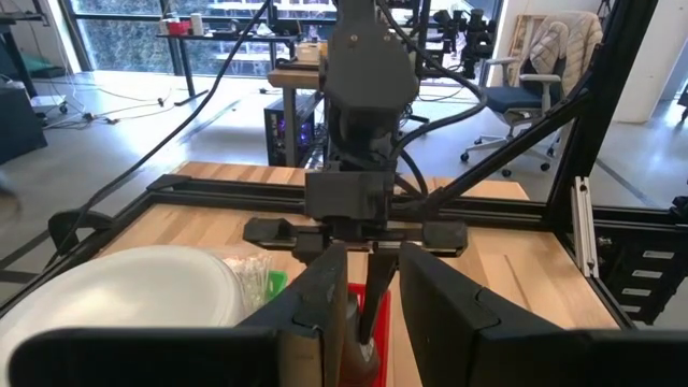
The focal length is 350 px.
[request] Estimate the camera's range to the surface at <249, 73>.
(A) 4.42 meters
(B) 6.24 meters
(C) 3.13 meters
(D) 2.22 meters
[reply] A
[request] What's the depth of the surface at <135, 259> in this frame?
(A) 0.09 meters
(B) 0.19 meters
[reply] B
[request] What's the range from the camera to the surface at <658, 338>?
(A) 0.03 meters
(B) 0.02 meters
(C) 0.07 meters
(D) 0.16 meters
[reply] A
